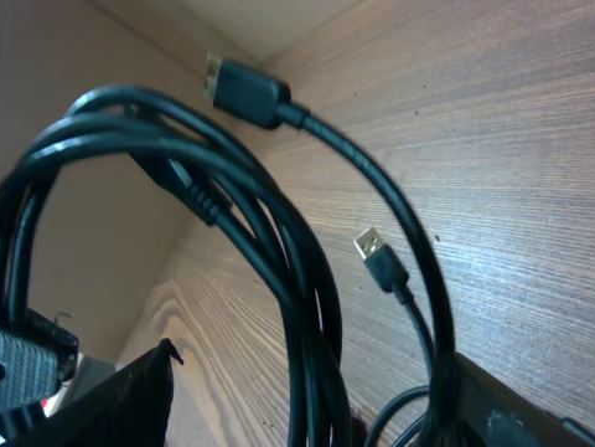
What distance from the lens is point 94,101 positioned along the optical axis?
4.28 inches

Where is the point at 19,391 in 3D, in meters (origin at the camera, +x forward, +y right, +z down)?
(0.123, -0.084, 0.051)

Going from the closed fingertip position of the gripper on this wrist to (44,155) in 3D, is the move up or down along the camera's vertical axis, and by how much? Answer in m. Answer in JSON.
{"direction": "up", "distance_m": 0.052}

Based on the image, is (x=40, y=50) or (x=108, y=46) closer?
(x=40, y=50)

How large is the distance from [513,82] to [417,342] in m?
0.226

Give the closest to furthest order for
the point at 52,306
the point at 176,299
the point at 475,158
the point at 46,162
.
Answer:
the point at 46,162, the point at 475,158, the point at 176,299, the point at 52,306

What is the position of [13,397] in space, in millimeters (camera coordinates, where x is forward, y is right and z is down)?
(123, -86, 53)

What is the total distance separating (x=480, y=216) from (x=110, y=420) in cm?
29.1

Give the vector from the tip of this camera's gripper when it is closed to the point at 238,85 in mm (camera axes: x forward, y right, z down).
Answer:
(13, -18, -72)

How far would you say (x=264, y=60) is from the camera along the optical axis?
96.9 centimetres

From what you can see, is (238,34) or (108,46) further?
(238,34)

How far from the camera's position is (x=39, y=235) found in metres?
0.823

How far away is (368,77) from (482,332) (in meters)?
0.375

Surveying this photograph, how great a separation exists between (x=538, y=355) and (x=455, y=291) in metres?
0.073

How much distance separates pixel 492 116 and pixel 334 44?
0.409 meters

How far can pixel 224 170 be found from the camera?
0.095 meters

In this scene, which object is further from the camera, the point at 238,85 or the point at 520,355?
the point at 520,355

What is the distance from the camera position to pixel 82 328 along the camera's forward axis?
0.880 m

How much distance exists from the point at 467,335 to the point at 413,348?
0.149 feet

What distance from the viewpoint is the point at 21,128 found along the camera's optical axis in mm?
795

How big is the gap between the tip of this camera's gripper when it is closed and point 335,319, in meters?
0.018

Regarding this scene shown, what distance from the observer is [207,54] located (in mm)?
934

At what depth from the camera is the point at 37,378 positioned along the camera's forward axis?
124 millimetres

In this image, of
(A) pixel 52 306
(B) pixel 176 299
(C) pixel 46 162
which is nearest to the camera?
(C) pixel 46 162

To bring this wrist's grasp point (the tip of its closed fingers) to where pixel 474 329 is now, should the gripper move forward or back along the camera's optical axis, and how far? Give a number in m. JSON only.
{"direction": "forward", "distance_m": 0.173}

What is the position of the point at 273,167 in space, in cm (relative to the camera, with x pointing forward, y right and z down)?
(65.8, -3.9, -9.2)

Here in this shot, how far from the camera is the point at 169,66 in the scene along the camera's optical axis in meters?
0.904
